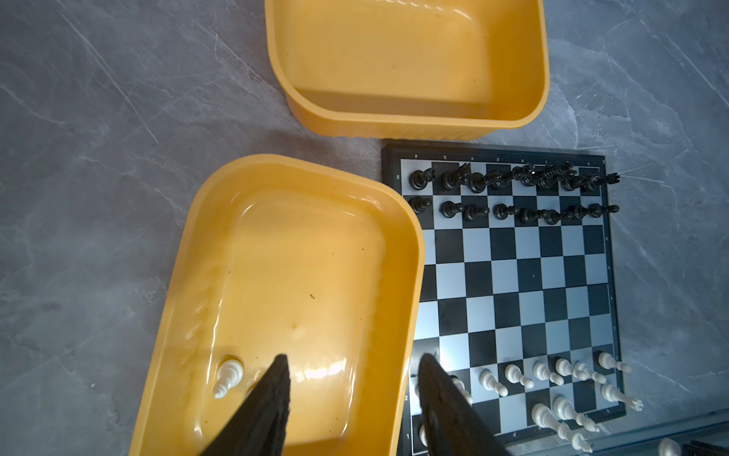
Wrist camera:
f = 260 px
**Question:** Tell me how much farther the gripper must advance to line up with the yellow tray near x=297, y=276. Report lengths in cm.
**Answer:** ~12.7 cm.

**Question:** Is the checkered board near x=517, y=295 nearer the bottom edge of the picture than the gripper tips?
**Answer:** No.

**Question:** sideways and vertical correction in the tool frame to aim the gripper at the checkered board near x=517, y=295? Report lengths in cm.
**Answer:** Right 17.4 cm; down 9.7 cm.

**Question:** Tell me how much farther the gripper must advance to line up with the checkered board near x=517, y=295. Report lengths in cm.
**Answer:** ~14.6 cm.

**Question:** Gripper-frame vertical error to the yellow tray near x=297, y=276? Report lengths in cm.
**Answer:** Down 5.7 cm.

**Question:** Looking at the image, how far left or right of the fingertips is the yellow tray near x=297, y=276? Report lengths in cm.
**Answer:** Left 5.1 cm.

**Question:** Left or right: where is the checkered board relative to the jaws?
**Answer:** Right.

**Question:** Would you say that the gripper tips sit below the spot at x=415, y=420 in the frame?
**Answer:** No.

